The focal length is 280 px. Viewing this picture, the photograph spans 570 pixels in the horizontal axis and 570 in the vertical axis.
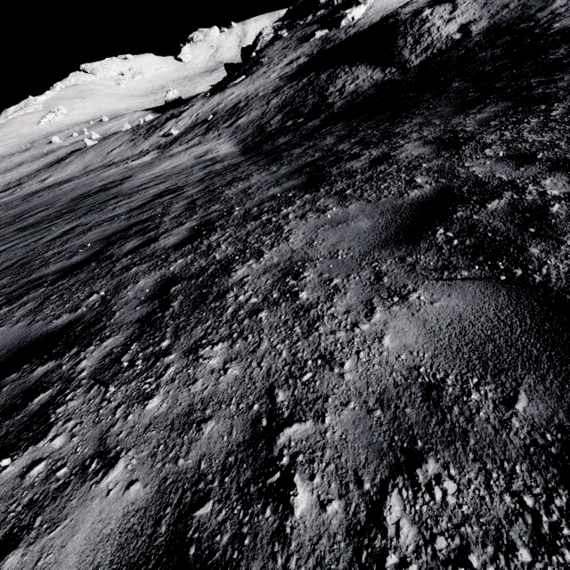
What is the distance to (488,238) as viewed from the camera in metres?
2.14

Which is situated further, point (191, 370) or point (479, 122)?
point (479, 122)

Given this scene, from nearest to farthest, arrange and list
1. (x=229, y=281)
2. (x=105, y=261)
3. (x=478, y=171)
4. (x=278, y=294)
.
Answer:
(x=278, y=294)
(x=229, y=281)
(x=478, y=171)
(x=105, y=261)

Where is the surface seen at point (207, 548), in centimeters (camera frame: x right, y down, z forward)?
(-29, 98, 107)

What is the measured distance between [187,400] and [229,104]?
3253 centimetres

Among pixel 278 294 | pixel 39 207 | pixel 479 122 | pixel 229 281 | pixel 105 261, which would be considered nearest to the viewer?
pixel 278 294

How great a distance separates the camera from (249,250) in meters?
3.17

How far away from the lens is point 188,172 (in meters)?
12.8

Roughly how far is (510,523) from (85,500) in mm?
1736

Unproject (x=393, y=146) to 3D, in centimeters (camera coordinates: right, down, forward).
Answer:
(201, -257, 529)

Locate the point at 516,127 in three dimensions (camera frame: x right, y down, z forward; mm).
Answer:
(3288, -2236, 4055)

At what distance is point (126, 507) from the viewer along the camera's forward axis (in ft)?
4.16

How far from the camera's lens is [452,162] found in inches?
143

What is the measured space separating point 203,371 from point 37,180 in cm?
4401

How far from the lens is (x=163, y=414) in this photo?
1.63m

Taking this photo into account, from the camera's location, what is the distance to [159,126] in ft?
107

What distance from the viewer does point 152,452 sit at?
145cm

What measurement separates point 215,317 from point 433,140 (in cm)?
481

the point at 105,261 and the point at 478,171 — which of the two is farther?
the point at 105,261

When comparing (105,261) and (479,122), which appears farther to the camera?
(479,122)

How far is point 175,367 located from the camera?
1.93m

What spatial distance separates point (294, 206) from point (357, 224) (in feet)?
4.39

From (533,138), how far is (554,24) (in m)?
12.8
